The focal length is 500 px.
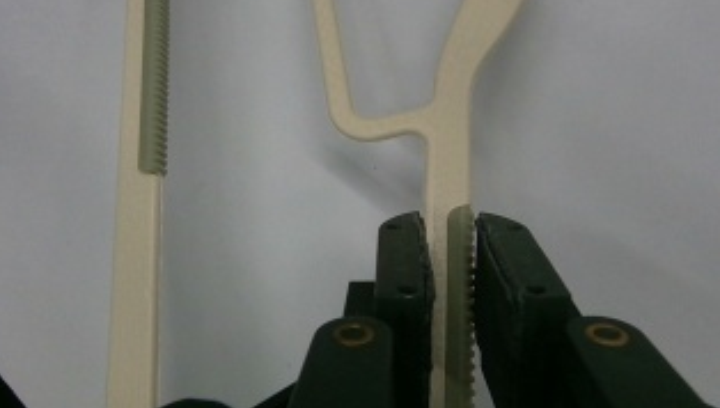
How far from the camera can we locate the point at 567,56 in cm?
14.9

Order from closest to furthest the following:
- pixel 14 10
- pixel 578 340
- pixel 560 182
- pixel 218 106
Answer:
pixel 578 340
pixel 560 182
pixel 218 106
pixel 14 10

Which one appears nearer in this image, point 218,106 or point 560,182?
point 560,182

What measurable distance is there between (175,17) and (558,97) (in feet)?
0.429

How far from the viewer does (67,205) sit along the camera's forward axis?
6.26 inches

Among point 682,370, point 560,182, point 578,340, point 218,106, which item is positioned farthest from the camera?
point 218,106

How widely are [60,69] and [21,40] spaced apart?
0.022 meters

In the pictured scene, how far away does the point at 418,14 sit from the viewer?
6.44 inches

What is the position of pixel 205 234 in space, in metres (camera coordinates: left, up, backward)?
(0.044, -0.009, -0.147)

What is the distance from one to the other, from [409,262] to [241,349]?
6.9 cm

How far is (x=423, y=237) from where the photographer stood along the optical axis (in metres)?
0.094

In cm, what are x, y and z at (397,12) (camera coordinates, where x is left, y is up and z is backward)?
(-1.3, 6.2, -16.5)

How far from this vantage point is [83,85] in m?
0.175

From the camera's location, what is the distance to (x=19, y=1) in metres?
0.194

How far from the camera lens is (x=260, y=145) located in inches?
6.11

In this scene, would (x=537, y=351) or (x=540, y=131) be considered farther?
(x=540, y=131)

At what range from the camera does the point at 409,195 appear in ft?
0.442

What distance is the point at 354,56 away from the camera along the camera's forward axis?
0.160 metres

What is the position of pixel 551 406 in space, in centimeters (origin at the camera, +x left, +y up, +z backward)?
(-2.9, -3.1, -7.2)

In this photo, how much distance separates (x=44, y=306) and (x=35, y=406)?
0.089ft

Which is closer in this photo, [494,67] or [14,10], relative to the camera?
[494,67]

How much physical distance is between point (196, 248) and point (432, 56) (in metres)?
0.092

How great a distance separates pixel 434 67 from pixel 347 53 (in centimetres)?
2.8
